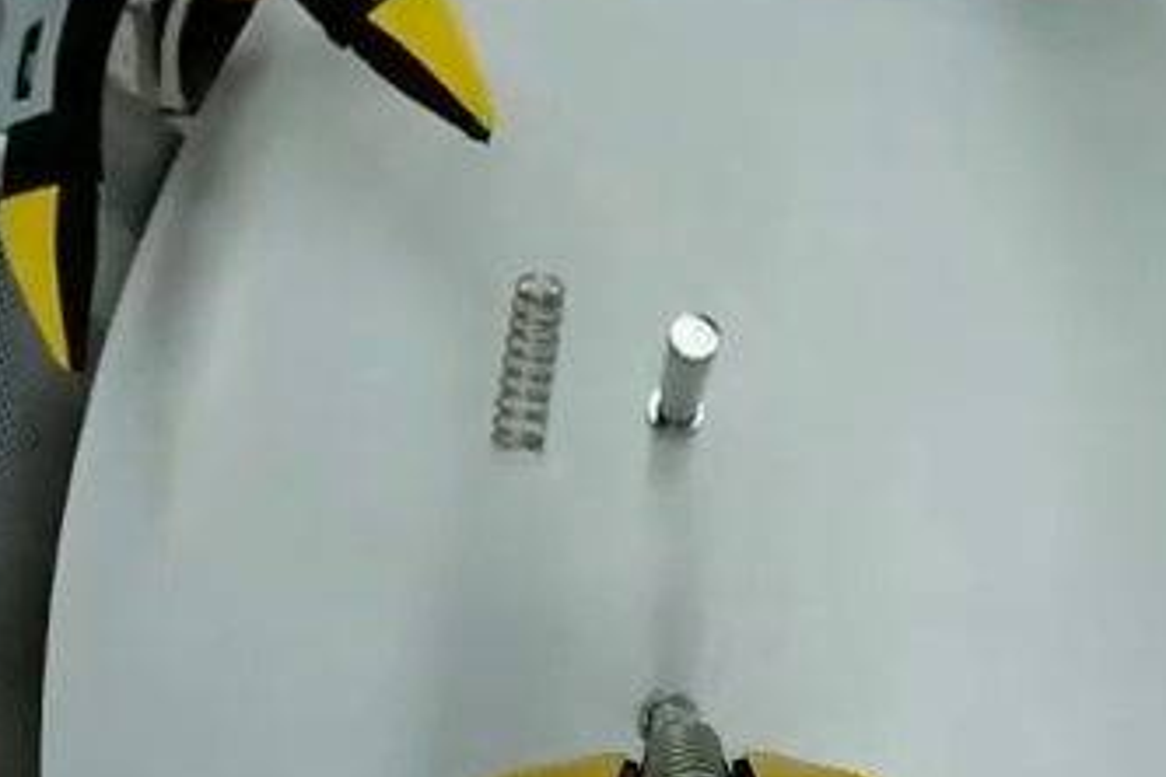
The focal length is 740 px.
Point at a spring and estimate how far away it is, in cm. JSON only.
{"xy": [540, 295], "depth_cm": 22.4}
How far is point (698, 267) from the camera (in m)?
0.24
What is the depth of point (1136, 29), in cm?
30.6
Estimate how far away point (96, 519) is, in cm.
19.8
